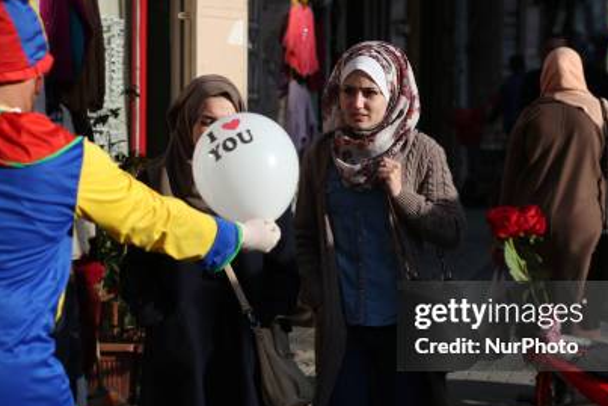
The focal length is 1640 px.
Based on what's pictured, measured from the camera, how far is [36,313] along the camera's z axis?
3.53 m

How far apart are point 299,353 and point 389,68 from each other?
490 centimetres

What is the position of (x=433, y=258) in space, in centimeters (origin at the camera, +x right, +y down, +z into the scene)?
(43, 19, 546)

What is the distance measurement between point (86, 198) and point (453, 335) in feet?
6.35

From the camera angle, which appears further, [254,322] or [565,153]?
[565,153]

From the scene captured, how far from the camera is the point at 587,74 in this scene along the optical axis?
760 inches

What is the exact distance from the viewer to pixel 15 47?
3516mm

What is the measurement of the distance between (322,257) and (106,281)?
3028 mm

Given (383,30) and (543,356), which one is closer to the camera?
(543,356)

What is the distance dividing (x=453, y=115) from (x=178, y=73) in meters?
11.2

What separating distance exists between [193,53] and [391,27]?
9.35 metres

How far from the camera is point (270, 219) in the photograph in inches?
165

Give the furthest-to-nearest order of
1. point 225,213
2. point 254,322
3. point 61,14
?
point 61,14 → point 254,322 → point 225,213

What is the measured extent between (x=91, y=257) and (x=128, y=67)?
2724 mm

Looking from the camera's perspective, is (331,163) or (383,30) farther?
(383,30)

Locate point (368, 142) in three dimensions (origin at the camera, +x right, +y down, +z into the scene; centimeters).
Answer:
(21, -19, 523)

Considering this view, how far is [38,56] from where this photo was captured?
141 inches

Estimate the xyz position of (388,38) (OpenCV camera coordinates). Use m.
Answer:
(1.01, -1.97, 19.68)

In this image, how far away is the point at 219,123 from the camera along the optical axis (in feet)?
14.5

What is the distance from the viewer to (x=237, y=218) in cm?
415

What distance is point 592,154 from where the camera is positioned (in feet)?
26.6

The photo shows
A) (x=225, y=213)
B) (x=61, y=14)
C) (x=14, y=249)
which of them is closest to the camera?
(x=14, y=249)

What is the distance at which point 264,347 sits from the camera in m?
4.96
